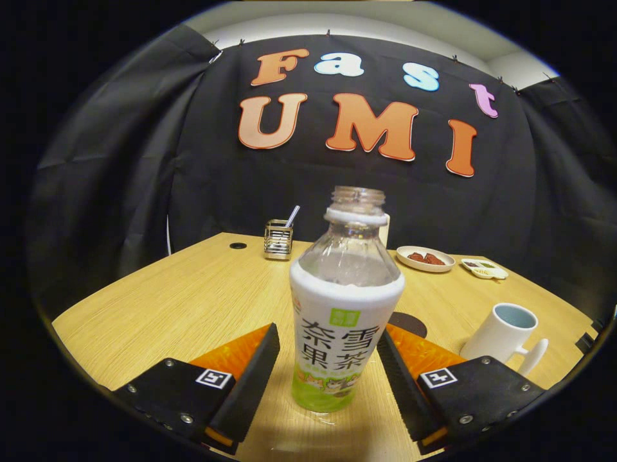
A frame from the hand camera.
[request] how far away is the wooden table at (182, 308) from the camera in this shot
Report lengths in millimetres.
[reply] 268 mm
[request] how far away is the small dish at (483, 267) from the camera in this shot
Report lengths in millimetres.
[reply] 514 mm
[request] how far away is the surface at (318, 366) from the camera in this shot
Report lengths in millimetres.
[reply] 100 mm
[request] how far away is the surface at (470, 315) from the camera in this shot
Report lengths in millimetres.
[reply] 280 mm
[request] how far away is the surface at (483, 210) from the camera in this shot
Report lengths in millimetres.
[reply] 709 mm
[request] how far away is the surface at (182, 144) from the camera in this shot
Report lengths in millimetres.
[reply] 735 mm
